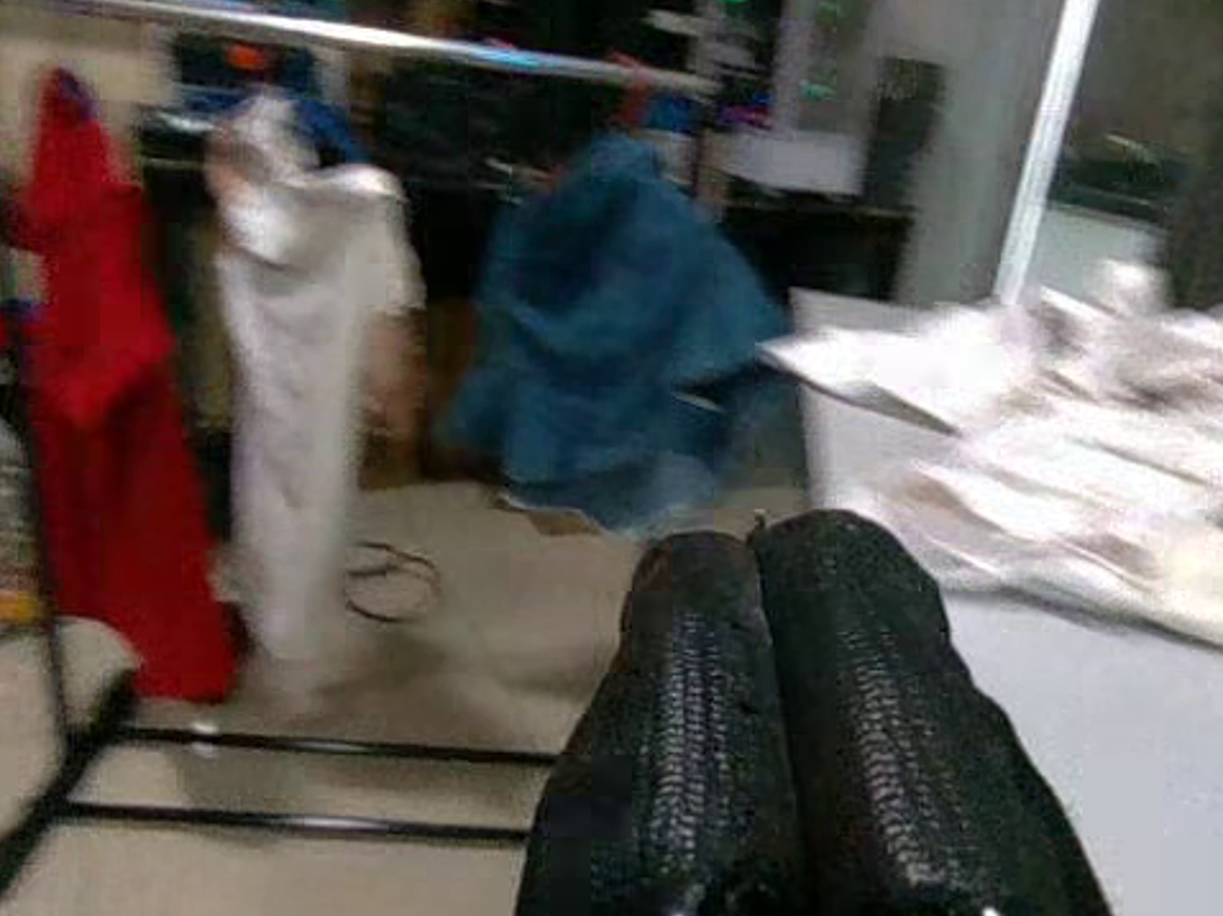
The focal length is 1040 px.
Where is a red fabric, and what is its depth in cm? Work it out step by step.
Position in the image: (129, 543)
Endpoints: (41, 101), (158, 693)
Apparent size = sqrt((158 - 41)^2 + (693 - 101)^2) = 603 px
Actual size ≈ 59.0 cm
Depth = focal length * actual size / apparent size = 1040 * 59.0 / 603 = 101.8 cm
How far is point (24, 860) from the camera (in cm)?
107.4
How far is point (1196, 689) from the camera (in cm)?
44.2
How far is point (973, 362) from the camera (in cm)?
78.8
